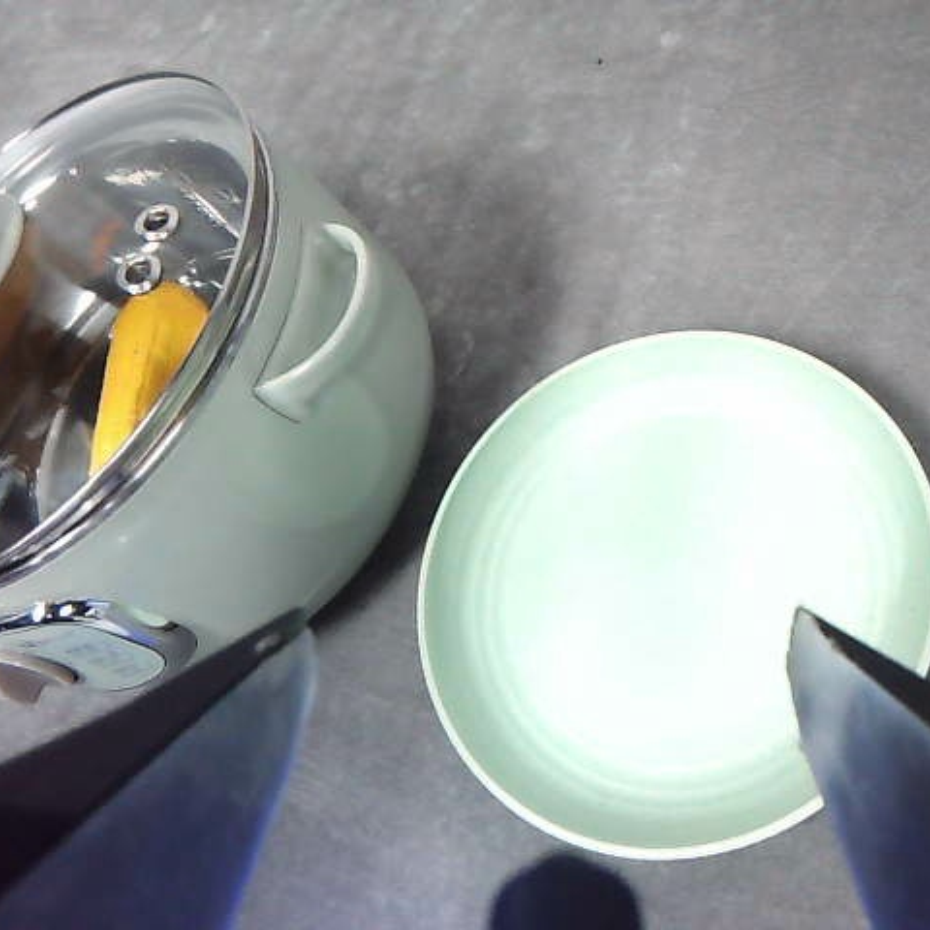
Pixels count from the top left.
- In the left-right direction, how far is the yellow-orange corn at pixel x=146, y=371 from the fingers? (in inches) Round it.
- 7 inches left, roughly.
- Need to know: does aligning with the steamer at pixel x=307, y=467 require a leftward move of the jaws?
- Yes.
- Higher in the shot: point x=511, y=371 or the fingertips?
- Point x=511, y=371 is higher in the shot.
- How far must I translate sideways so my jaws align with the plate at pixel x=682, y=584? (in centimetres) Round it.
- 5 centimetres right, approximately.
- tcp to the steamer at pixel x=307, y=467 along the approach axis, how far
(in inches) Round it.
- I'd say 8 inches.
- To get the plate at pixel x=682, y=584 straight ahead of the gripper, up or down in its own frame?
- You'd move down.
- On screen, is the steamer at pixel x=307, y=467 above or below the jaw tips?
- In the image, the steamer at pixel x=307, y=467 is above the jaw tips.
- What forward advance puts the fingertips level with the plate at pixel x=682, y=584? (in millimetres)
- Approximately 186 millimetres.
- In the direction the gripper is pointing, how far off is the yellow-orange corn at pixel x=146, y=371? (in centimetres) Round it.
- About 27 centimetres.
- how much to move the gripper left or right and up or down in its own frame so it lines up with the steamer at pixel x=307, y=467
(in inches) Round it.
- Move 4 inches left and 2 inches down.
